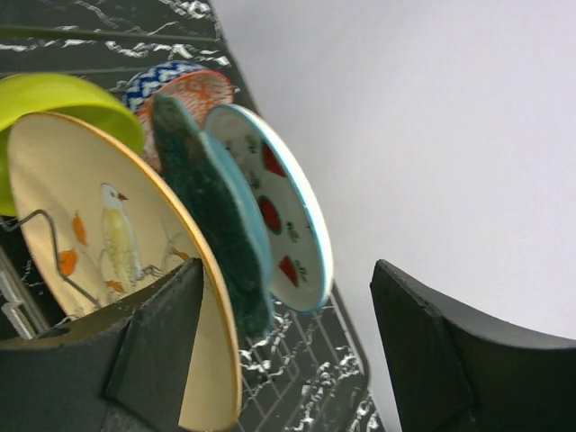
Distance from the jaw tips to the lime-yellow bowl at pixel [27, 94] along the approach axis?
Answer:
9.8 centimetres.
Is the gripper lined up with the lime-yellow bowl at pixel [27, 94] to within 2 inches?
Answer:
No.
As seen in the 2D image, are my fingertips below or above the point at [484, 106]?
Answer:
Below.
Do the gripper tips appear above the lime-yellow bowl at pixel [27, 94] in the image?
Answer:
No.
